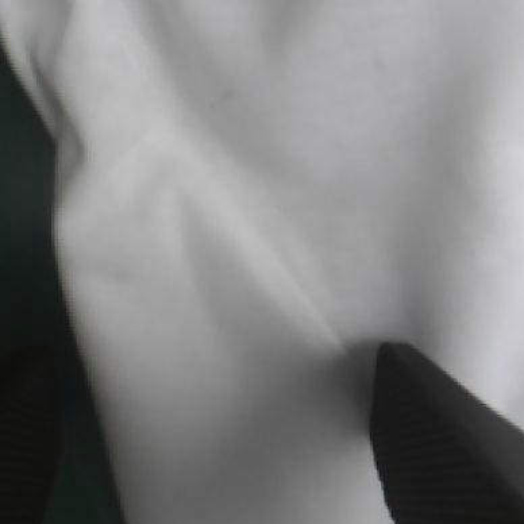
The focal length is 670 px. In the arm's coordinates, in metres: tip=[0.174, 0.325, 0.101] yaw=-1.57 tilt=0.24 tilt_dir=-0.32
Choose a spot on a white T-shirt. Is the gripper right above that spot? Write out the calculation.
White T-shirt: at (345, 139)
Spot straight below the gripper: (209, 383)
Offset right in the picture: about 0.023 m
Offset up in the picture: about 0.047 m
Picture right, in the arm's axes = (cos(yaw), sin(yaw)) = (cos(-1.57), sin(-1.57)) = (0.001, -1.000)
Picture up, in the arm's axes = (-sin(yaw), cos(yaw)) = (1.000, 0.001)
Move = offset right * picture right + offset up * picture up = 0.023 * (0.001, -1.000) + 0.047 * (1.000, 0.001) = (0.047, -0.023) m
New position = tip + move = (0.174, 0.325) + (0.047, -0.023) = (0.221, 0.302) m
Distance to move = sqrt(0.047^2 + (-0.023)^2) = 0.052 m
Lined up (within 0.02 m)? 0.052 >= 0.02, so no
